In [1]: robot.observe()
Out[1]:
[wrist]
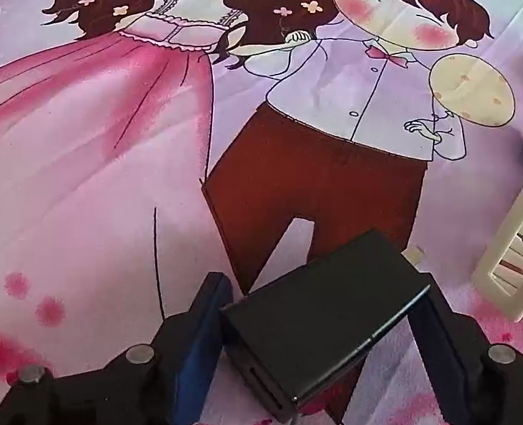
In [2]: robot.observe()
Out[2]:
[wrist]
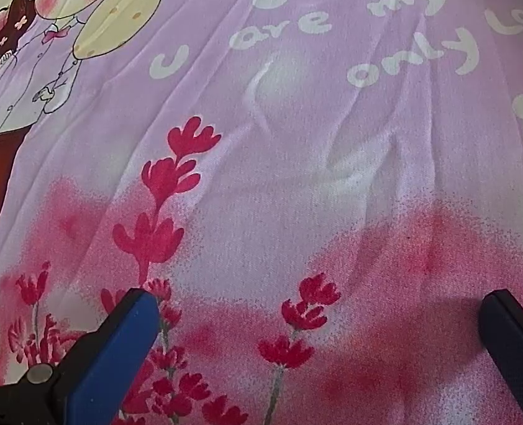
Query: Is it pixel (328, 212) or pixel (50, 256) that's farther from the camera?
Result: Pixel (50, 256) lies farther out.
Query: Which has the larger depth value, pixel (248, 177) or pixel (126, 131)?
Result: It would be pixel (126, 131).
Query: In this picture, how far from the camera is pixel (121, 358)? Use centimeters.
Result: It's about 9.0 cm away.
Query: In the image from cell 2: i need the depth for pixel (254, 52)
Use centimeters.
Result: Looks like 16.1 cm.
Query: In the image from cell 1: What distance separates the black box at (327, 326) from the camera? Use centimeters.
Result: Around 9.0 cm.
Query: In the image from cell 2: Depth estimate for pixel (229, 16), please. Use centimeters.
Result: Approximately 17.4 cm.
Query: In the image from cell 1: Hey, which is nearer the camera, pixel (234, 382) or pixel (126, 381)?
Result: Pixel (126, 381) is the nearer one.
